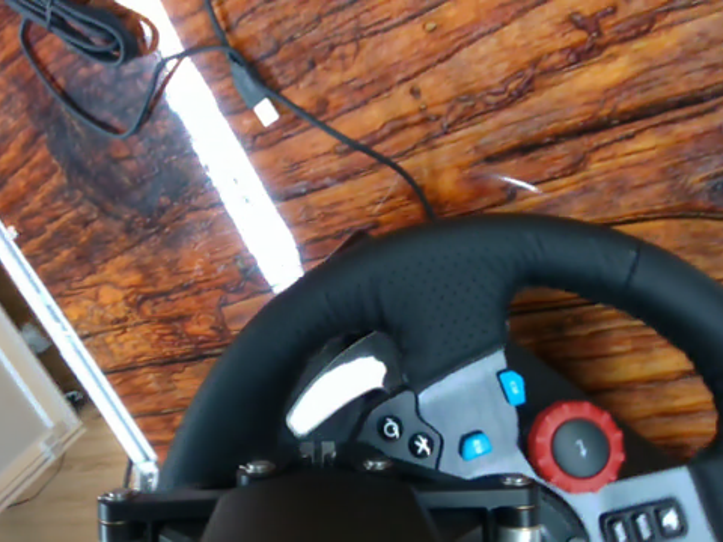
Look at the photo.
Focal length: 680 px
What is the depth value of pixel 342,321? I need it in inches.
10.1
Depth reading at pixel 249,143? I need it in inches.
16.3
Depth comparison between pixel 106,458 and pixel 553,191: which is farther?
pixel 106,458
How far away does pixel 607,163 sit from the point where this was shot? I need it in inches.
13.6
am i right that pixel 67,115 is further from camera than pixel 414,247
Yes
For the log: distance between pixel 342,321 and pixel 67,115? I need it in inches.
12.0
